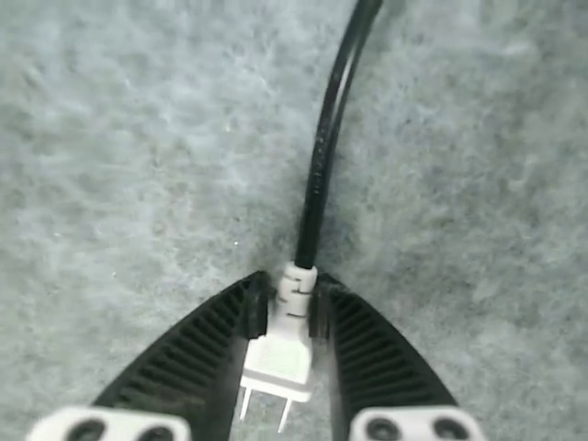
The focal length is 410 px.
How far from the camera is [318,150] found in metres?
0.099

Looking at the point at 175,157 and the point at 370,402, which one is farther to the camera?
the point at 175,157

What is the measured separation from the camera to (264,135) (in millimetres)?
101

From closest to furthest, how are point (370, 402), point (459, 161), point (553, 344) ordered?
point (370, 402), point (459, 161), point (553, 344)

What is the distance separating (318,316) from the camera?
11.2cm

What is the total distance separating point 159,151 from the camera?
103 mm

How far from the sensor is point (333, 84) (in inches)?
3.69

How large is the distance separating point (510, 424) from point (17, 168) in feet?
0.555

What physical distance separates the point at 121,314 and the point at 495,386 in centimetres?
11.9

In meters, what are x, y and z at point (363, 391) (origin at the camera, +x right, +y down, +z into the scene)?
(0.012, 0.034, 0.082)

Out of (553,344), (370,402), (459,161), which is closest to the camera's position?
(370,402)

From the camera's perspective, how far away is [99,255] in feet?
0.381

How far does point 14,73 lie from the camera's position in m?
0.096

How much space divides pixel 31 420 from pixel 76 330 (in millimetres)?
47

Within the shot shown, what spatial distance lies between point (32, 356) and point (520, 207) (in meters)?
0.151

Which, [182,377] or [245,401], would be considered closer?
[182,377]

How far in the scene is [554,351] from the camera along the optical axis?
128 mm

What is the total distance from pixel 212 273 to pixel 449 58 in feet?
0.269

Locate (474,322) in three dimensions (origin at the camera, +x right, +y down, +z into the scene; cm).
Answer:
(5.1, 3.0, 12.4)

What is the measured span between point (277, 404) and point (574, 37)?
0.133 meters

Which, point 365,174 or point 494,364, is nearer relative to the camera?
point 365,174

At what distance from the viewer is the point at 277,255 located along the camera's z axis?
115 mm

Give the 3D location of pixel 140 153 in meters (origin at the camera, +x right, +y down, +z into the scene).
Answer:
(-0.041, -0.017, 0.104)
